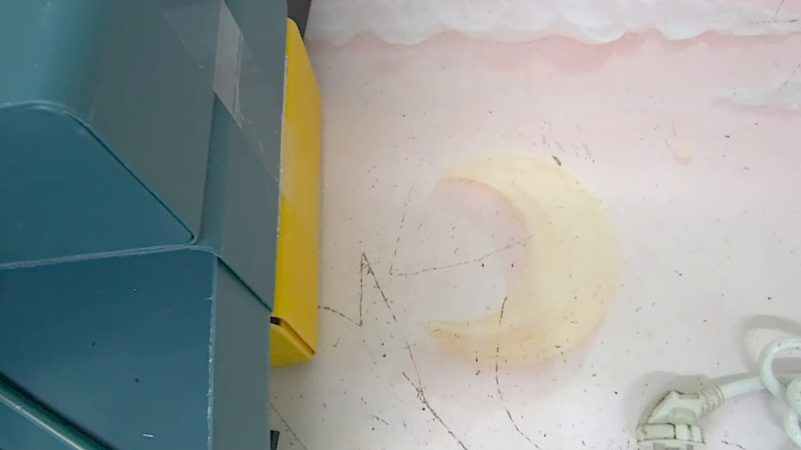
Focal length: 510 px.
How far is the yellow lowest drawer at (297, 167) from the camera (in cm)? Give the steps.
True span ≈ 21.0 cm
Endpoints: (293, 363), (301, 37)
Span in the image = √((301 − 293)² + (363 − 37)²) = 326 px
Depth = focal length × true span ÷ span in the image = 510 × 21.0 ÷ 326 = 32.9 cm
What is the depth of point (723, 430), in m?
0.30
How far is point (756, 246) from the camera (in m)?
0.34
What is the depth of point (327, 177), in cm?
39.0
